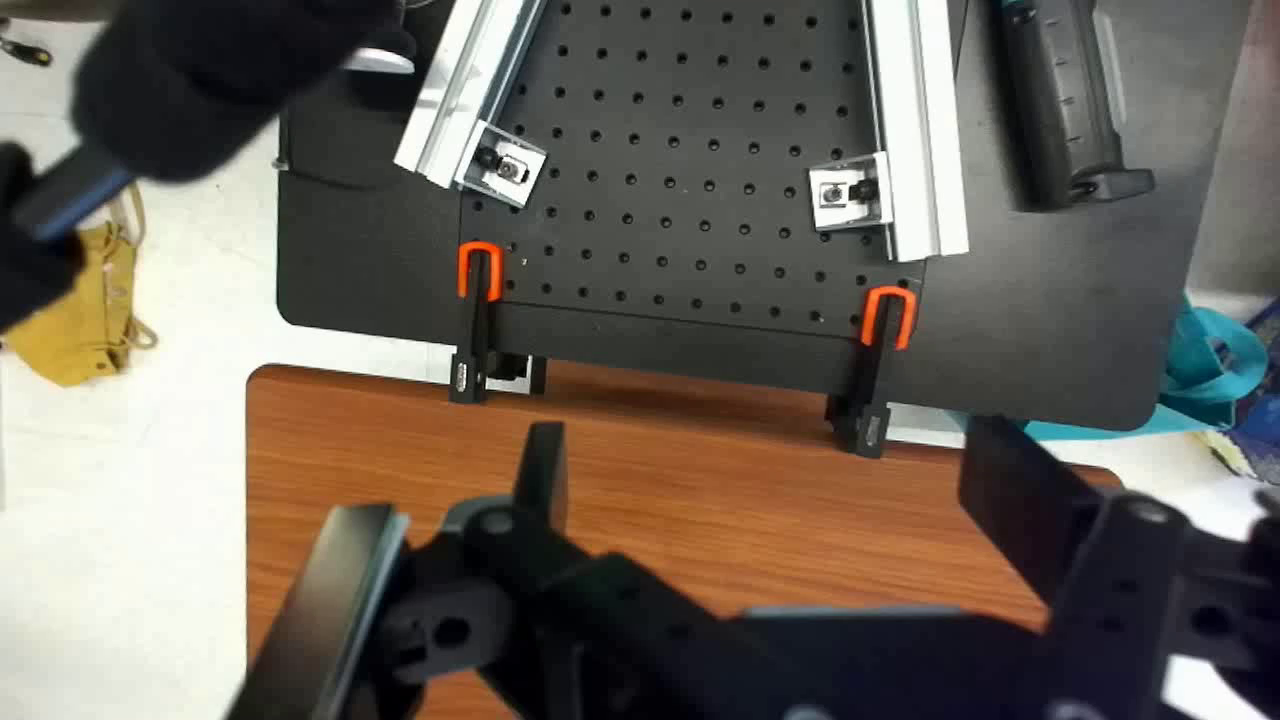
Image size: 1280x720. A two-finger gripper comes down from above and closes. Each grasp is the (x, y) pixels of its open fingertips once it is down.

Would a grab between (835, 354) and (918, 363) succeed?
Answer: Yes

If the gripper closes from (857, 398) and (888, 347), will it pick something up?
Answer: No

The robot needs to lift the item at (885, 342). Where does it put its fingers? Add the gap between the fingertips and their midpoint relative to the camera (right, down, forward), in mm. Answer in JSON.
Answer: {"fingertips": [[844, 368], [903, 376]], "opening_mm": 37, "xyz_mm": [149, 7, 471]}

